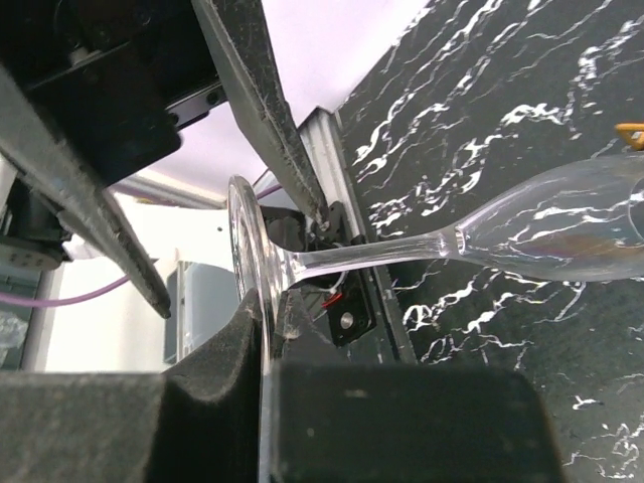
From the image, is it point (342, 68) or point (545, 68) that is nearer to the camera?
point (545, 68)

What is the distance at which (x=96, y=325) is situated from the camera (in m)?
2.120

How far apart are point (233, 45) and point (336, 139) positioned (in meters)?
0.553

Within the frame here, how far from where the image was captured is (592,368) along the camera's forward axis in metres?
0.332

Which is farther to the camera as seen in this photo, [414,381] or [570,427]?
[570,427]

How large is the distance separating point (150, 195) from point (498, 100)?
1.932 feet

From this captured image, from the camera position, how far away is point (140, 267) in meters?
0.131

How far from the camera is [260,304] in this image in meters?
0.123

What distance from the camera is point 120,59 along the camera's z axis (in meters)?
0.152

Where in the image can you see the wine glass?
[564,226]

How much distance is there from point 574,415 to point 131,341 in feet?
7.310

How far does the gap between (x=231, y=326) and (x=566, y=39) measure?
1.481 feet

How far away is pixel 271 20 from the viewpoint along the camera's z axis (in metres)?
0.601

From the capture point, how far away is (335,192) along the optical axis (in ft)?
2.106

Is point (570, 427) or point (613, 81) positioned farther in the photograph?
point (613, 81)

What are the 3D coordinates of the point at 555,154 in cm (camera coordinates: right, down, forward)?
(20.6, -7.7, 39.7)

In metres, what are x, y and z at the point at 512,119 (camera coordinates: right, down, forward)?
(0.187, -0.120, 0.440)

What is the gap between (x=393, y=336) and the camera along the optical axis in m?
0.488
